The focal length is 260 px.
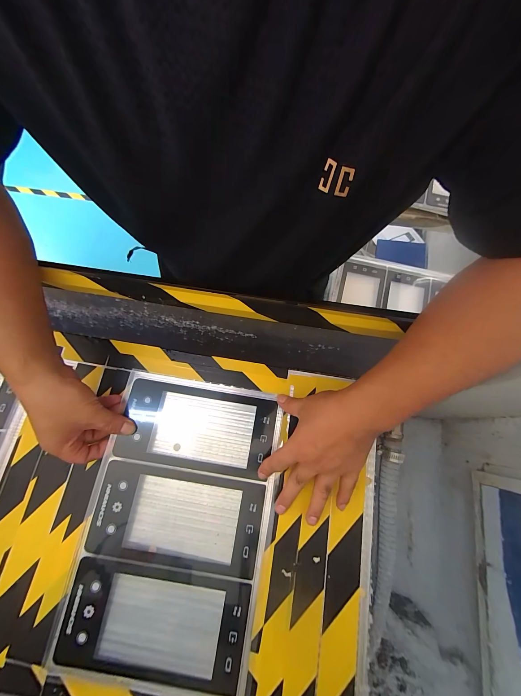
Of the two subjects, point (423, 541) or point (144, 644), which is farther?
point (423, 541)

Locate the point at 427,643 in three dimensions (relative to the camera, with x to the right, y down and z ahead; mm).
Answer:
(276, 490, 410)

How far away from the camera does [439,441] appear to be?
1.916ft

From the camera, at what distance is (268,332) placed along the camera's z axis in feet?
1.173

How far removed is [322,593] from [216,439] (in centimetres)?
21.4

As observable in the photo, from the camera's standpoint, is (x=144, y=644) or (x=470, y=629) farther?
(x=470, y=629)

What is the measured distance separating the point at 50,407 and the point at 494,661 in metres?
0.687

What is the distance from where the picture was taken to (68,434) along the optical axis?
0.955 feet

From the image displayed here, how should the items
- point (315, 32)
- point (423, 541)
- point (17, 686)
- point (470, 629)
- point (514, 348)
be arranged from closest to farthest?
point (315, 32), point (514, 348), point (17, 686), point (470, 629), point (423, 541)

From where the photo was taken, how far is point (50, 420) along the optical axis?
28.1 centimetres

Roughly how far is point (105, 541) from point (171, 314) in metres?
0.286

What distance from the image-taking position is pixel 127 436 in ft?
1.102

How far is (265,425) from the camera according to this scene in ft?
1.137

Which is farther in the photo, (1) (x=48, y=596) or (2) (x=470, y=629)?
(2) (x=470, y=629)

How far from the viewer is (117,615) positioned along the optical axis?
28.7 cm

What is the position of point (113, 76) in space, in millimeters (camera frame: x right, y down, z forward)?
(-92, -169, 169)

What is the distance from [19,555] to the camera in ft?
1.020

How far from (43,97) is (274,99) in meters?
0.158

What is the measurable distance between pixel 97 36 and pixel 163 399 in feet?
1.068

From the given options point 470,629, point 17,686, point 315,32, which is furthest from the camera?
point 470,629

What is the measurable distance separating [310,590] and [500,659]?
0.334 m

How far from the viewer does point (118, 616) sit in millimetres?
287

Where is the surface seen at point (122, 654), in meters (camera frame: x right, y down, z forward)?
(-0.152, 0.338, 0.277)
